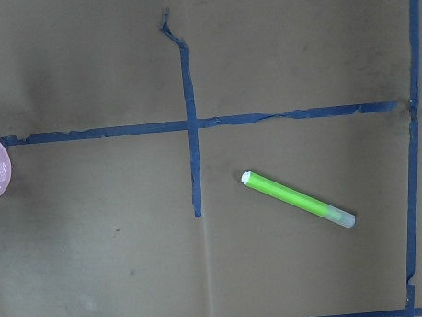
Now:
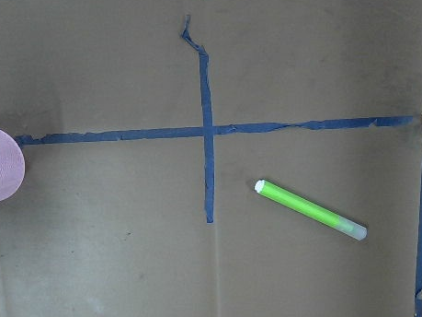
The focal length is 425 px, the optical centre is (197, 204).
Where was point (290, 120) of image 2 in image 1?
[274, 110]
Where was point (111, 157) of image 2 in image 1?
[96, 154]
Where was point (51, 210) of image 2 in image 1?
[39, 210]
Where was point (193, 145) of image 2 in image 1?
[178, 139]
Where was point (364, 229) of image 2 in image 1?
[353, 217]
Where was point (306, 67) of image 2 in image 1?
[288, 56]
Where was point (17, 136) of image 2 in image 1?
[1, 137]
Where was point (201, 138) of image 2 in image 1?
[186, 132]
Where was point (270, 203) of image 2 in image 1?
[258, 194]
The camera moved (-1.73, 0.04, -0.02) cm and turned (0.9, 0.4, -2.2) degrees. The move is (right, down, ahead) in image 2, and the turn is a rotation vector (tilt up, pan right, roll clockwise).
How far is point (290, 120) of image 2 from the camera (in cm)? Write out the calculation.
Same point in image 1: (274, 110)
Lens distortion: small
With the camera's turn undone = (274, 110) rotated by (-0.9, -0.4, 2.2) degrees = (274, 120)
Shift in x = 274 - 290 = -16 px
Pixels from centre = 274 - 197 = 77 px
Depth = (focal length * move right - pixels from centre * move ahead) / shift = (425 * (-1.73) - 77 * (-0.02)) / (-16) = (-735.25 - (-1.54)) / (-16) = -733.71 / (-16) = 45.9 cm
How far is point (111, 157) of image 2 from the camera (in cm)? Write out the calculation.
Same point in image 1: (96, 154)
Lens distortion: small
With the camera's turn undone = (96, 154) rotated by (-0.9, -0.4, 2.2) degrees = (95, 157)
Shift in x = 95 - 111 = -16 px
Pixels from centre = 95 - 197 = -102 px
Depth = (focal length * move right - pixels from centre * move ahead) / shift = (425 * (-1.73) - (-102) * (-0.02)) / (-16) = (-735.25 - 2.04) / (-16) = -737.29 / (-16) = 46.1 cm
